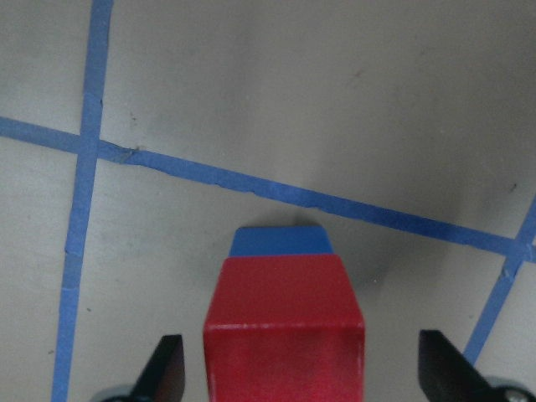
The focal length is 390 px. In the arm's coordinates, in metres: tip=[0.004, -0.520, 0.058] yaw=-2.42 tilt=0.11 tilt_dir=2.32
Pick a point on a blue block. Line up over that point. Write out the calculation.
Blue block: pixel (281, 240)
Spot straight below the gripper: (291, 280)
Error right in the picture ≈ -0.005 m
Error up in the picture ≈ 0.031 m
Picture right, in the arm's axes = (cos(yaw), sin(yaw)) = (cos(-2.42), sin(-2.42)) = (-0.751, -0.661)
Picture up, in the arm's axes = (-sin(yaw), cos(yaw)) = (0.661, -0.751)
Move = error right · picture right + error up · picture up = -0.005 · (-0.751, -0.661) + 0.031 · (0.661, -0.751) = (0.024, -0.020) m
Target = tip + move = (0.004, -0.520) + (0.024, -0.020) = (0.028, -0.540) m
Distance to move = √(0.024² + (-0.020)²) = 0.031 m
Already lined up (within 0.02 m)? 0.031 ≥ 0.02, so no
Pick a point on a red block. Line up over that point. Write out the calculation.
Red block: pixel (285, 326)
Spot straight below the gripper: (291, 280)
Error right in the picture ≈ -0.006 m
Error up in the picture ≈ 0.028 m, ignoring height (the point only appears below the landing spot because of the viewpoint)
Picture right, in the arm's axes = (cos(yaw), sin(yaw)) = (cos(-2.42), sin(-2.42)) = (-0.751, -0.661)
Picture up, in the arm's axes = (-sin(yaw), cos(yaw)) = (0.661, -0.751)
Move = error right · picture right + error up · picture up = -0.006 · (-0.751, -0.661) + 0.028 · (0.661, -0.751) = (0.023, -0.017) m
Target = tip + move = (0.004, -0.520) + (0.023, -0.017) = (0.027, -0.537) m
Distance to move = √(0.023² + (-0.017)²) = 0.029 m
Already lined up (within 0.02 m)? 0.029 ≥ 0.02, so no
